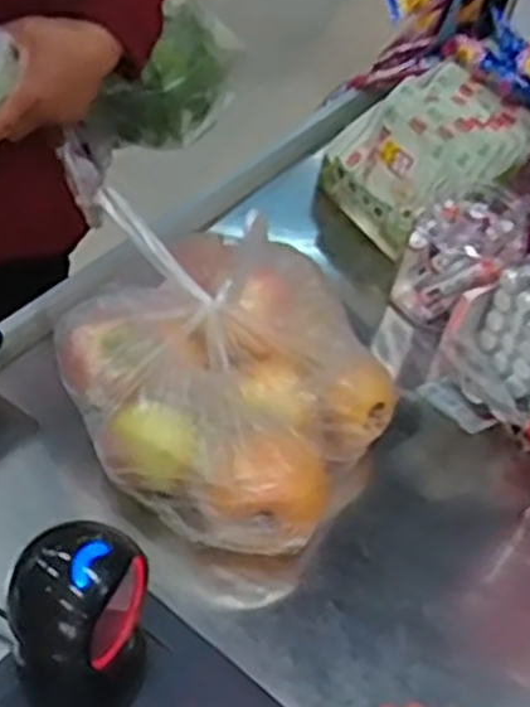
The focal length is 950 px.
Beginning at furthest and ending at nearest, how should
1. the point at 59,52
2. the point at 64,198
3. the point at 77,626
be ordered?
the point at 64,198 → the point at 59,52 → the point at 77,626

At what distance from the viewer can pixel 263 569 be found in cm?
76.6

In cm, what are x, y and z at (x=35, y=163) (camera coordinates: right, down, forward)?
(-23.8, -19.7, 97.4)

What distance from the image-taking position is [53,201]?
1011mm

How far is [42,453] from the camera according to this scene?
80.1cm

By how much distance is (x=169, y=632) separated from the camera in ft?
2.280

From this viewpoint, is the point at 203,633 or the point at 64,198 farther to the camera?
the point at 64,198

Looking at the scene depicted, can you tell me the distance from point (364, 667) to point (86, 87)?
58.8 centimetres

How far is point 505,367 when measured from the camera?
35.22 inches

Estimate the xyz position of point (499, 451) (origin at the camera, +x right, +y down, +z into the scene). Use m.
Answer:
(0.204, 0.088, 0.877)

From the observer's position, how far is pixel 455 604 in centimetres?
76.5

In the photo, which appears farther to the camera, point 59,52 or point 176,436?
point 59,52

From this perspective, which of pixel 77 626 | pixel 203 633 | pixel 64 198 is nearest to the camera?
pixel 77 626

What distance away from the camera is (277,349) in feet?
2.488

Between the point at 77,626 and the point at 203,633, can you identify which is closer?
the point at 77,626

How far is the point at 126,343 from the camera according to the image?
742mm

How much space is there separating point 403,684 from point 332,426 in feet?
0.667

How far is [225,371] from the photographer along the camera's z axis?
735 millimetres

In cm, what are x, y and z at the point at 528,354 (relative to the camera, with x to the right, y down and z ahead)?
(22.0, 0.3, 85.2)

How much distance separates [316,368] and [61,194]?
395 millimetres

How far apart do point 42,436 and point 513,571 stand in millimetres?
407

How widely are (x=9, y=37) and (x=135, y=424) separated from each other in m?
0.404

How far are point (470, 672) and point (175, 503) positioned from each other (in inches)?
9.79
